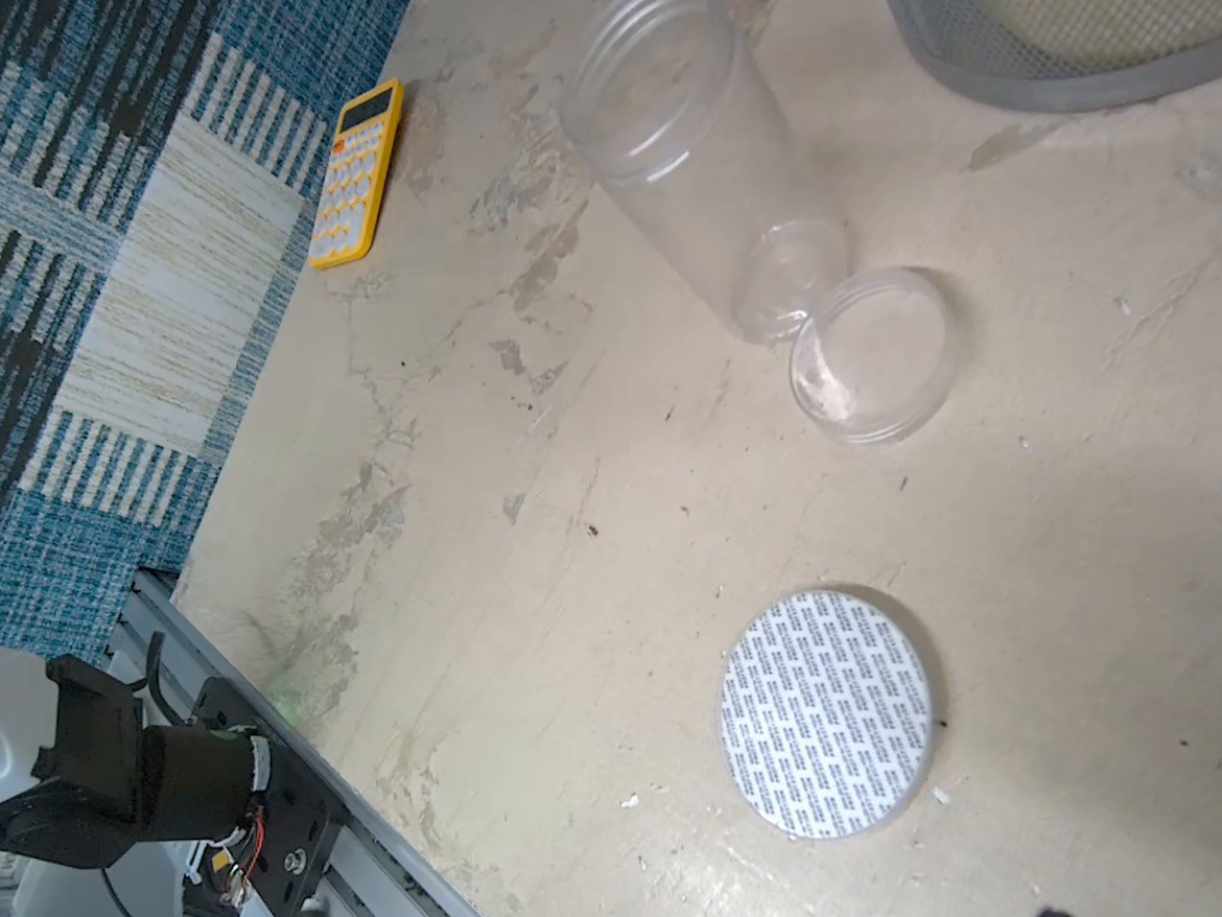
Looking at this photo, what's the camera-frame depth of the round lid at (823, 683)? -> about 26.2cm
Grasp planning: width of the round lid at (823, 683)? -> about 8.2cm
